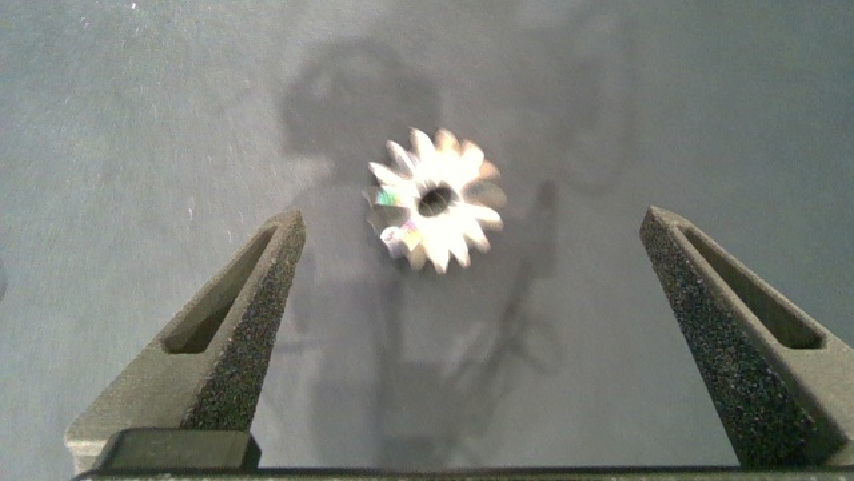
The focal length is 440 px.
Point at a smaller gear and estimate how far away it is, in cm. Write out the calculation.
Location: (434, 201)
Edges: (388, 141), (470, 245)
Apparent span = sqrt((470 - 388)^2 + (245 - 141)^2) = 132 px
Physical span: about 5.0 cm
Distance from the camera = focal length * physical span / apparent span = 440 * 5.0 / 132 = 16.7 cm
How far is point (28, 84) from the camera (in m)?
0.152
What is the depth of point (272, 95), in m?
0.165
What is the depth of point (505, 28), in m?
0.172
